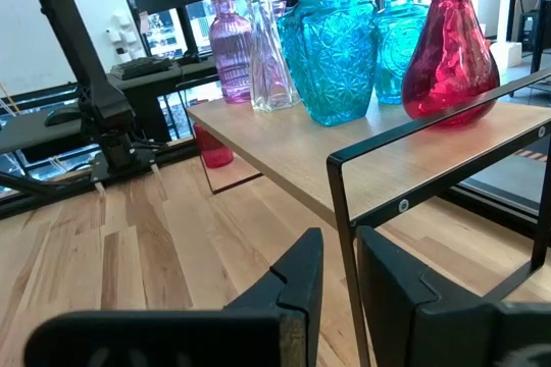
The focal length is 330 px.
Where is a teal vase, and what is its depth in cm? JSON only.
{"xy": [328, 35], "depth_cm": 25.2}
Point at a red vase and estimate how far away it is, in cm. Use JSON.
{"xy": [452, 72], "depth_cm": 22.7}
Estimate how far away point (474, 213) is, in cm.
39.0
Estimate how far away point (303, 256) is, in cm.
8.1
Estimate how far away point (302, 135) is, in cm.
28.9
